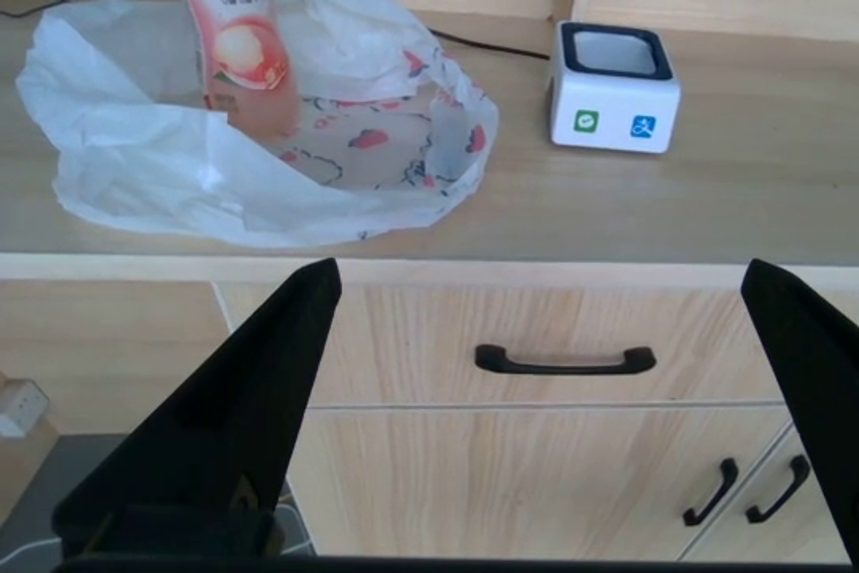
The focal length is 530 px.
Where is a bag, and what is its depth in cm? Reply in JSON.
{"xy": [252, 159], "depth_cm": 23.4}
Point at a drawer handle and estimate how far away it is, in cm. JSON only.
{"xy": [565, 370], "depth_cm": 36.3}
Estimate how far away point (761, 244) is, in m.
0.353
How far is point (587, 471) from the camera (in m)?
0.504
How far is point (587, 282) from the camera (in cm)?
33.0
